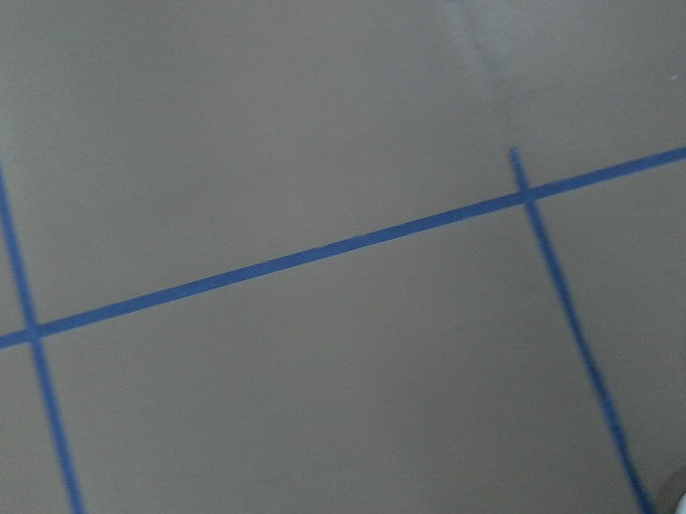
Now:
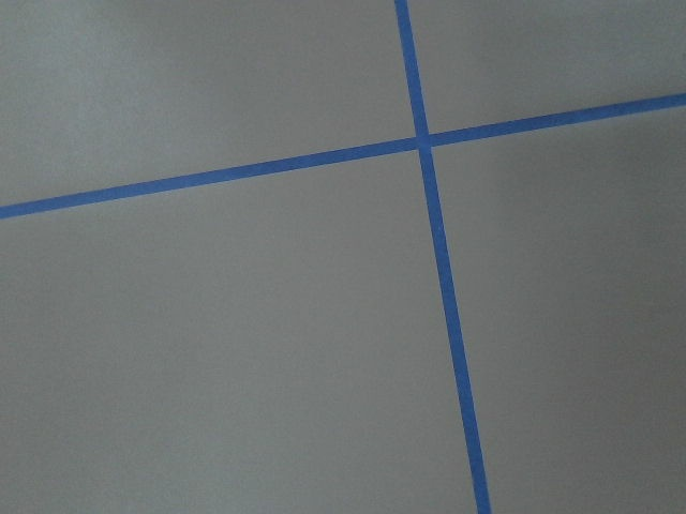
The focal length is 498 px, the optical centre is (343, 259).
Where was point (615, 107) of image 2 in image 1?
[217, 279]
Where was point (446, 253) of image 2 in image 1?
[61, 445]
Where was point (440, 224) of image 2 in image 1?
[53, 416]
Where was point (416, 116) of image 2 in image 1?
[25, 307]
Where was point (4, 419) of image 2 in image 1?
out of view
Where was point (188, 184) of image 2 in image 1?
out of view
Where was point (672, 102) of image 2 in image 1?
[270, 267]
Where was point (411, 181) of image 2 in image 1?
[23, 375]
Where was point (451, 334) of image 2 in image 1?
out of view
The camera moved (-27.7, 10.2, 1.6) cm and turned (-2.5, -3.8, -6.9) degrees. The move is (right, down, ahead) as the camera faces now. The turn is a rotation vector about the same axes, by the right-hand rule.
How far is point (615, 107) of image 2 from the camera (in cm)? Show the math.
Same point in image 1: (217, 279)
Lens distortion: small
Corrected for the turn = (217, 279) rotated by (2.5, 3.8, 6.9) degrees = (251, 244)
Parallax in x = 251 − 615 = -364 px
Pixels from centre = 251 − 343 = -92 px
Depth = (focal length × move right − pixels from centre × move ahead) / parallax = (498 × (-27.7) − (-92) × 1.6) / (-364) = (-13794.6 − (-147.2)) / (-364) = -13647.4 / (-364) = 37.5 cm
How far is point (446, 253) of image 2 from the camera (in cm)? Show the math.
Same point in image 1: (61, 445)
Lens distortion: small
Corrected for the turn = (61, 445) rotated by (2.5, 3.8, 6.9) degrees = (89, 383)
Parallax in x = 89 − 446 = -357 px
Pixels from centre = 89 − 343 = -254 px
Depth = (focal length × move right − pixels from centre × move ahead) / parallax = (498 × (-27.7) − (-254) × 1.6) / (-357) = (-13794.6 − (-406.4)) / (-357) = -13388.2 / (-357) = 37.5 cm
